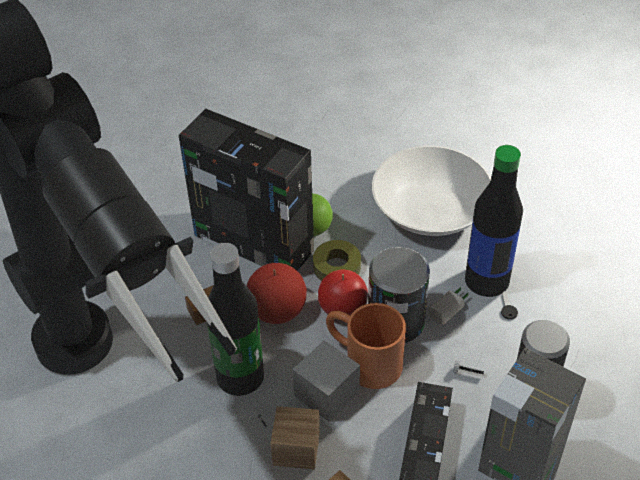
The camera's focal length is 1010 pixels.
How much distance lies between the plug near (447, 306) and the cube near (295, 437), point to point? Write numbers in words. Twenty-nine centimetres.
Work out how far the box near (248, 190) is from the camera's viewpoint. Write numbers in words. One hundred twenty-eight centimetres.
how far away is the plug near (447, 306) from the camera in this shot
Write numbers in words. One hundred thirty centimetres.
